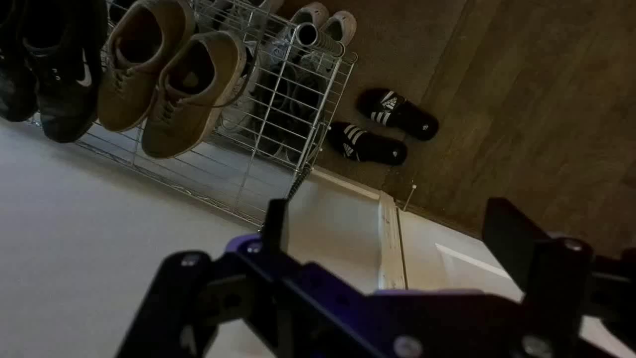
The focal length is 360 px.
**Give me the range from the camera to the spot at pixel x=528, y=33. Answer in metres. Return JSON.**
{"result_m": 0.999}

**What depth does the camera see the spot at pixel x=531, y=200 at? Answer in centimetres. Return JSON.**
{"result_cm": 114.5}

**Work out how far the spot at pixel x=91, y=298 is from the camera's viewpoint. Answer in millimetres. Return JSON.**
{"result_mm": 475}

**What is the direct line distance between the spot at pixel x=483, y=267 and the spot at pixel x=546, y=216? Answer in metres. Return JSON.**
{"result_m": 0.372}

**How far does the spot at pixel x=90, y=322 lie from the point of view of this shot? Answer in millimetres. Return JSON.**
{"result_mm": 448}

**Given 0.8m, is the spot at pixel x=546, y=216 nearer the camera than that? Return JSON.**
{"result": false}

